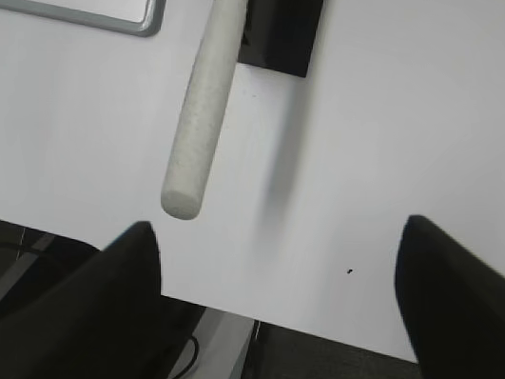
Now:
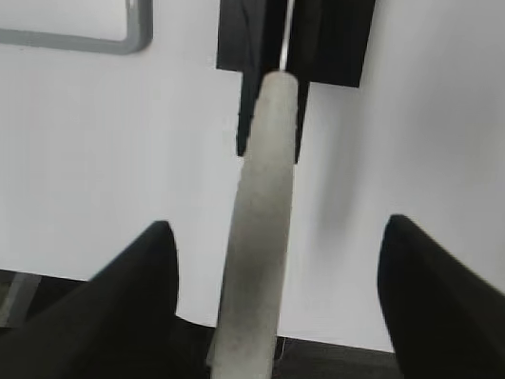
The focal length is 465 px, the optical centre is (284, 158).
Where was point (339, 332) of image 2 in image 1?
[273, 310]
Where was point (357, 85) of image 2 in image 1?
[304, 75]
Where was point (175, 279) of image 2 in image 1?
on the gripper
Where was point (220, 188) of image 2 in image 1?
hidden
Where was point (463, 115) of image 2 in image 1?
[381, 107]
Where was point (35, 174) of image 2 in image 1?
[37, 123]
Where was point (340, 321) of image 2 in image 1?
[275, 296]
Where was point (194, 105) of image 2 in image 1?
[181, 78]
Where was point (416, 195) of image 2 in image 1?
[345, 172]
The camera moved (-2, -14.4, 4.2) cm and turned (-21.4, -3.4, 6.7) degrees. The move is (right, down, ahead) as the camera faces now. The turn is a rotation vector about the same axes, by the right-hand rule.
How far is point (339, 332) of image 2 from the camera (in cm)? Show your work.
Match in image 1: (273, 310)
Lens distortion: small
With the camera's turn undone = (273, 310) rotated by (21.4, 3.4, -6.7) degrees = (308, 130)
Parallax in y = 130 − 332 = -202 px
Pixels from centre = 130 − 158 = -28 px
Depth = (focal length × move down − pixels from centre × move ahead) / parallax = (465 × (-14.4) − (-28) × 4.2) / (-202) = (-6696 − (-117.6)) / (-202) = -6578.4 / (-202) = 32.6 cm
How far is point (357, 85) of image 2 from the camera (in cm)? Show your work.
Match in image 1: (304, 75)
Lens distortion: small
With the camera's turn undone = (304, 75) rotated by (21.4, 3.4, -6.7) degrees = (315, -132)
Parallax in y = -132 − 85 = -217 px
Pixels from centre = -132 − 158 = -290 px
Depth = (focal length × move down − pixels from centre × move ahead) / parallax = (465 × (-14.4) − (-290) × 4.2) / (-217) = (-6696 − (-1218)) / (-217) = -5478 / (-217) = 25.2 cm
